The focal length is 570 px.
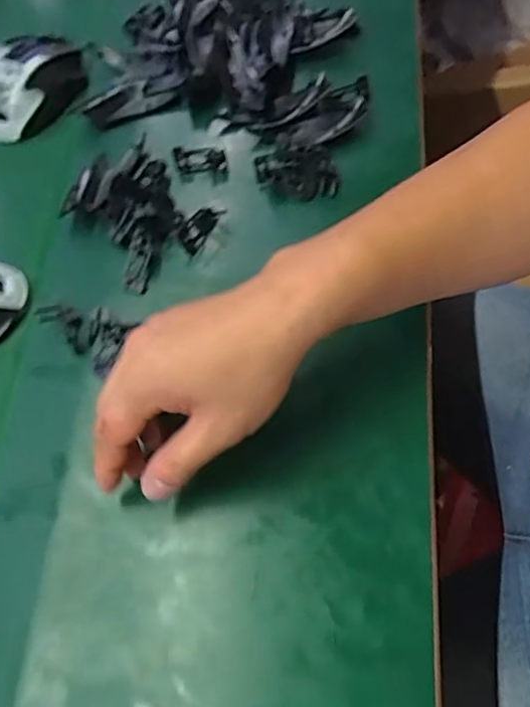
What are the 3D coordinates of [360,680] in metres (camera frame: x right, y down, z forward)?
(0.056, 0.192, 0.310)

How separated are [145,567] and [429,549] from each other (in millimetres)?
182

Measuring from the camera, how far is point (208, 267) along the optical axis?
0.48 m

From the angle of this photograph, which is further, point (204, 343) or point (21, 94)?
point (21, 94)

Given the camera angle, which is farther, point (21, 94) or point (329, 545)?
point (21, 94)

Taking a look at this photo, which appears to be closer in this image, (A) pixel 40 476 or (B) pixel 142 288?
(A) pixel 40 476

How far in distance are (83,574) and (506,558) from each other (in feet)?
1.13

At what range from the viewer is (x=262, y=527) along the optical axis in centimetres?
36.3

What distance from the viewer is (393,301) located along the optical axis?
1.171 ft

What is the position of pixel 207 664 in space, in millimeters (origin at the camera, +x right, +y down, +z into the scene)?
(-34, 185, 322)

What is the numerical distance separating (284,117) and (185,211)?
122mm

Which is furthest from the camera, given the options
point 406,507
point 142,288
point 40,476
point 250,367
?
point 142,288

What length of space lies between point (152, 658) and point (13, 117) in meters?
0.47

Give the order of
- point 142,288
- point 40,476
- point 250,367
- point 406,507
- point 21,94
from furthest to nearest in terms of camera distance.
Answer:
point 21,94
point 142,288
point 40,476
point 406,507
point 250,367

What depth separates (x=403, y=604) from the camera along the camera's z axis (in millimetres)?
330

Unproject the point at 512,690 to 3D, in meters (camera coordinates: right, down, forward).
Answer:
(0.190, 0.258, 0.391)

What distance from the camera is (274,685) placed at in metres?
0.31

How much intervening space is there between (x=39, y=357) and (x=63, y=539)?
14.3cm

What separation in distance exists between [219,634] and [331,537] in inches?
3.54

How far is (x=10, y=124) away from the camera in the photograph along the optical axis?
56.6 cm

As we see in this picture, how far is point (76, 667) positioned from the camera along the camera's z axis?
334 mm

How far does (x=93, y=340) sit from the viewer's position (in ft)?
1.46

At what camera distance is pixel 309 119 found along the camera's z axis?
0.53m
